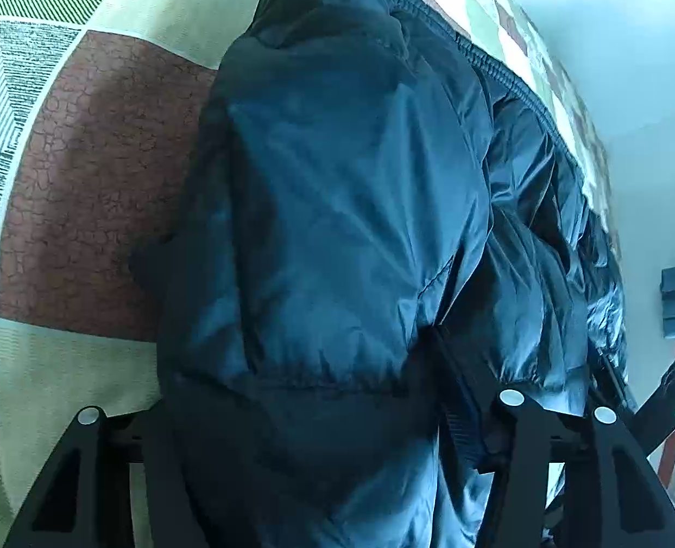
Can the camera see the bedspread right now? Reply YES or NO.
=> YES
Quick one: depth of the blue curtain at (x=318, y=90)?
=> not found
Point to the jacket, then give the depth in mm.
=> (x=349, y=204), 77mm
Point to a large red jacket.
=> no large red jacket in this image
